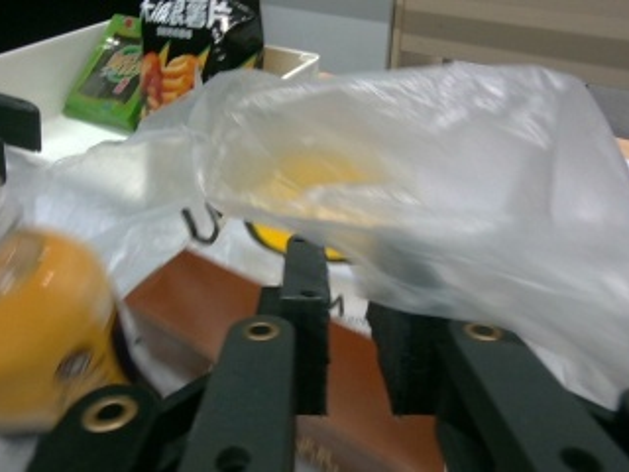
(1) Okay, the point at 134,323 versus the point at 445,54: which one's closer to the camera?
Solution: the point at 134,323
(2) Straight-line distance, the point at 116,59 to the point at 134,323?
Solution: 38.5cm
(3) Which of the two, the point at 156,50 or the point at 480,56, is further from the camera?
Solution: the point at 480,56
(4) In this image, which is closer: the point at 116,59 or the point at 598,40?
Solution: the point at 116,59
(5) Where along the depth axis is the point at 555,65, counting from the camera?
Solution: 129.5cm
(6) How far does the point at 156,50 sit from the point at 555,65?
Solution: 130.6cm
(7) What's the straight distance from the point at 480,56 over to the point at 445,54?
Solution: 11.7cm
